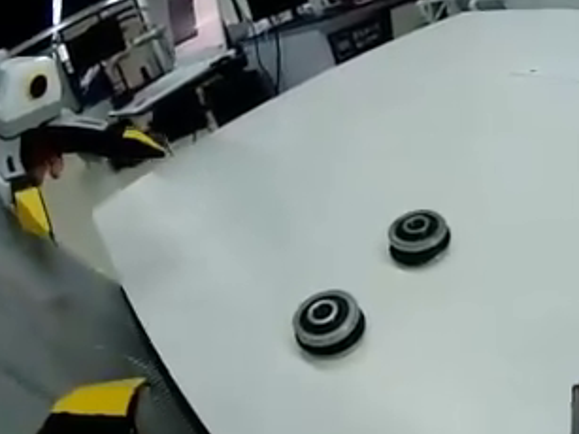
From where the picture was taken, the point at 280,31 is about 2353 mm away.
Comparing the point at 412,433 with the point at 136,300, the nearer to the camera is the point at 412,433.
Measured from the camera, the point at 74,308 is 313 mm away.
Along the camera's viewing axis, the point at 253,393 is 226 mm out.
